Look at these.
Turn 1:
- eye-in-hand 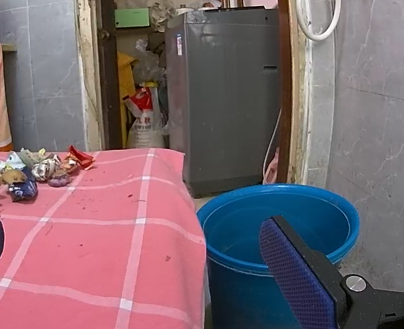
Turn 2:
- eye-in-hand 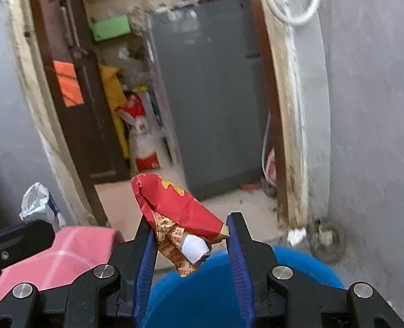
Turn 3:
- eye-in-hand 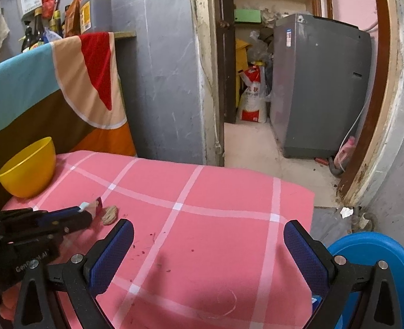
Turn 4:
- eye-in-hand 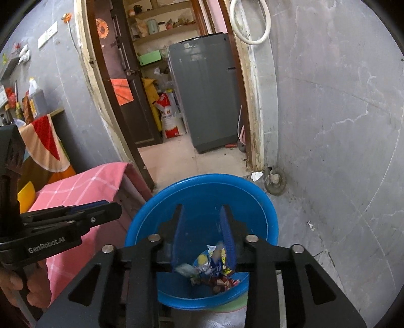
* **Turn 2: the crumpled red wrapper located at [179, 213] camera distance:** 107mm
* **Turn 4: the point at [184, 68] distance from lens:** 795mm
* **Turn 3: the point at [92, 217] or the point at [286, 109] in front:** the point at [92, 217]
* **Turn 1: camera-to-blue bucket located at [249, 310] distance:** 384mm
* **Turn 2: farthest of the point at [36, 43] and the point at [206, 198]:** the point at [206, 198]
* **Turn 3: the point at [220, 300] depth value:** 102mm
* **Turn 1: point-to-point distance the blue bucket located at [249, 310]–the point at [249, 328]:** 47mm
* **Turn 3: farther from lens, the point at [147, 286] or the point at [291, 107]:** the point at [291, 107]
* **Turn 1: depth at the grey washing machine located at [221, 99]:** 1257mm
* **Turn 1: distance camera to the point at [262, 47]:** 1235mm
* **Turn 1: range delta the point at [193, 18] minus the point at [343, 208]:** 666mm
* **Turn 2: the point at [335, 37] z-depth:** 589mm
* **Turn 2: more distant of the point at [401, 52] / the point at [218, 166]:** the point at [218, 166]
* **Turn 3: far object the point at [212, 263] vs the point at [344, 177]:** the point at [344, 177]
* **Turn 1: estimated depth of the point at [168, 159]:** 494mm
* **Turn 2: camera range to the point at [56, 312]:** 64mm
